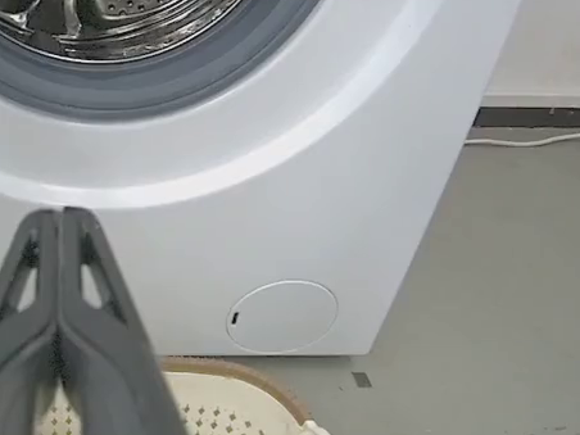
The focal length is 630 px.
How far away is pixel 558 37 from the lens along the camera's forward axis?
4.030 feet

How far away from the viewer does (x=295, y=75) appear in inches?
20.65

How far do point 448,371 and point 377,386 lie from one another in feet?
0.296

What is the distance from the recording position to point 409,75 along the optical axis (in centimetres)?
53.1

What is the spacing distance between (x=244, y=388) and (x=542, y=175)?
0.829 metres

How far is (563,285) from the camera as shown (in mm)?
980

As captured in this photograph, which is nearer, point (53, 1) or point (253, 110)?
point (253, 110)

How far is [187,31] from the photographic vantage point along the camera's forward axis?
0.503 metres

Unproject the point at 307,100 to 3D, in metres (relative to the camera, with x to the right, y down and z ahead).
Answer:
(0.013, -0.095, 0.539)

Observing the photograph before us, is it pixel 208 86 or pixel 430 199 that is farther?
pixel 430 199

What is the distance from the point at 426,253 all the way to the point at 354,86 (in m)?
0.476

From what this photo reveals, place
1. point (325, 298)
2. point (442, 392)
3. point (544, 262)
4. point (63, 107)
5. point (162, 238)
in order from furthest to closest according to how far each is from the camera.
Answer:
point (544, 262) → point (442, 392) → point (325, 298) → point (162, 238) → point (63, 107)

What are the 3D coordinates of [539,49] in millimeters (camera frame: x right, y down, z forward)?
(408, -288, 1234)

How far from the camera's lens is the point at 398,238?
2.110ft

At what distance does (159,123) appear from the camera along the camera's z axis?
514 mm

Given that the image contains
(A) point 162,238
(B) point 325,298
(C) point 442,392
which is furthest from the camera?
(C) point 442,392

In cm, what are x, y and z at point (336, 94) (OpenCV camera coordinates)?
(3.5, -9.9, 54.2)

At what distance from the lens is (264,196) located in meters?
0.568

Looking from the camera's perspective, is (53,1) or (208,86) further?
(53,1)

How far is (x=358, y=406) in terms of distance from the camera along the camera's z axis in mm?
737

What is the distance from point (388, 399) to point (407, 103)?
353 mm

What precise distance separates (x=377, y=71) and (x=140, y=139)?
193mm

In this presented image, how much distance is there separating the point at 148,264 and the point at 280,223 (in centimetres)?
12.6
